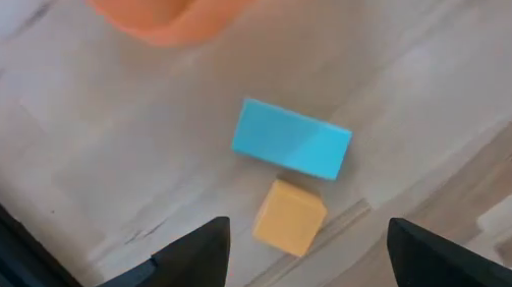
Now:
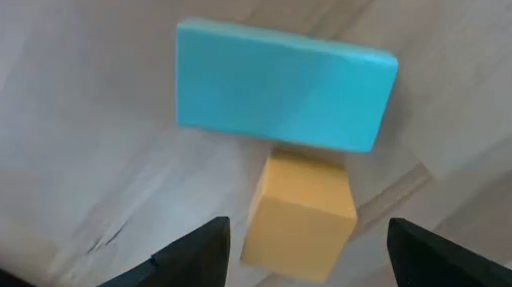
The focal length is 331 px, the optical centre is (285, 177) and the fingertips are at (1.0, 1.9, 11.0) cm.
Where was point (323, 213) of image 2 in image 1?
[308, 206]
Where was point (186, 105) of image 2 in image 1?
[240, 139]
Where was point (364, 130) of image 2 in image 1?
[332, 166]
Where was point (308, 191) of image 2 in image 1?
[299, 197]
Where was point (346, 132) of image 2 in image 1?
[322, 166]
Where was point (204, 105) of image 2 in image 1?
[249, 140]
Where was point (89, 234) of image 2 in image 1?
[133, 227]
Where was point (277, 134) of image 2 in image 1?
[283, 162]
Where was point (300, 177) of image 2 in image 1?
[294, 191]
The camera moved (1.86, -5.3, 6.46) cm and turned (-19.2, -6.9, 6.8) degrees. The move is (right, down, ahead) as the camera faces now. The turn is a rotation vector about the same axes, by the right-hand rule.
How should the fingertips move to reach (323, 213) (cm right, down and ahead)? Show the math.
In image 1: (308, 206)
Lens distortion: small
Corrected for the turn = (308, 206) rotated by (19.2, 6.9, -6.8) degrees = (347, 87)
Disparity in y = 87 - 213 = -126 px
Pixels from centre = 87 - 177 = -90 px
Depth = (focal length * move down - pixels from centre * move ahead) / disparity = (331 * (-5.3) - (-90) * 6.46) / (-126) = (-1754.3 - (-581.4)) / (-126) = -1172.9 / (-126) = 9.3 cm
Right of the camera = (x - centre x) * depth / focal length = (323 - 285) * 9.3 / 331 = 1.1 cm
Down from the camera = (y - centre y) * depth / focal length = (213 - 177) * 9.3 / 331 = 1.0 cm
Offset = (right, down, depth) - fingertips = (1.1, 1.0, 9.3) - (1.0, 1.9, 11.0) = (0.1, -0.9, -1.7) cm
Between the fingers? maybe
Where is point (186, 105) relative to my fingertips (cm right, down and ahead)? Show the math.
In image 1: (240, 139)
Lens distortion: small
Corrected for the turn = (240, 139) rotated by (19.2, 6.9, -6.8) degrees = (266, 23)
Disparity in y = 23 - 105 = -82 px
Pixels from centre = 23 - 177 = -154 px
Depth = (focal length * move down - pixels from centre * move ahead) / disparity = (331 * (-5.3) - (-154) * 6.46) / (-82) = (-1754.3 - (-994.84)) / (-82) = -759.46 / (-82) = 9.3 cm
Right of the camera = (x - centre x) * depth / focal length = (186 - 285) * 9.3 / 331 = -2.8 cm
Down from the camera = (y - centre y) * depth / focal length = (105 - 177) * 9.3 / 331 = -2.0 cm
Offset = (right, down, depth) - fingertips = (-2.8, -2.0, 9.3) - (1.0, 1.9, 11.0) = (-3.8, -3.9, -1.7) cm
Between the fingers? no
